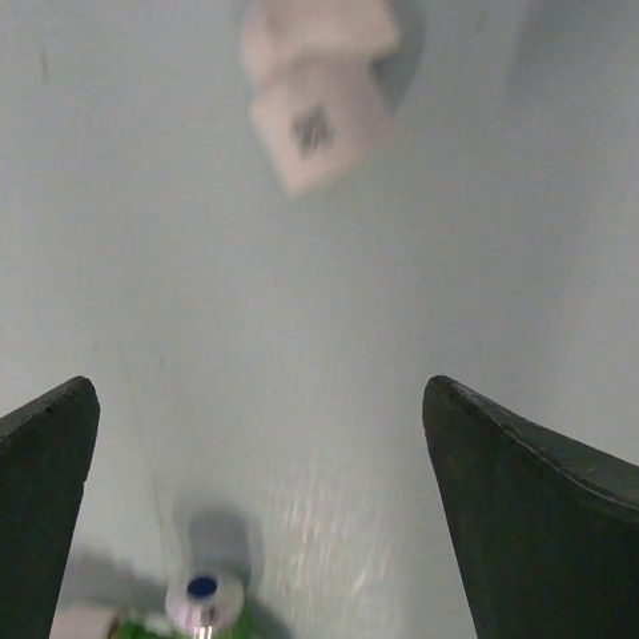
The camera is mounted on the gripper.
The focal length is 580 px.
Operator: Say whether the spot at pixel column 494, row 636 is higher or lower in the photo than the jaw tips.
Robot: lower
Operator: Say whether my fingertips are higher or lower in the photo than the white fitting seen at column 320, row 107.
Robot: lower
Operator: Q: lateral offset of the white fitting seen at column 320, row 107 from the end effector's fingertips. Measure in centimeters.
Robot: 1.7 cm right
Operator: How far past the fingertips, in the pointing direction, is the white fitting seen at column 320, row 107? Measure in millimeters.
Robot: 64 mm
